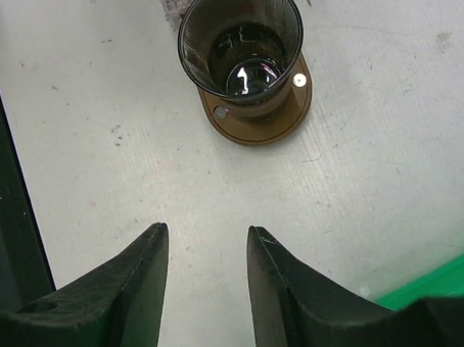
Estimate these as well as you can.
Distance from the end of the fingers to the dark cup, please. The dark cup is 20.7 cm away.
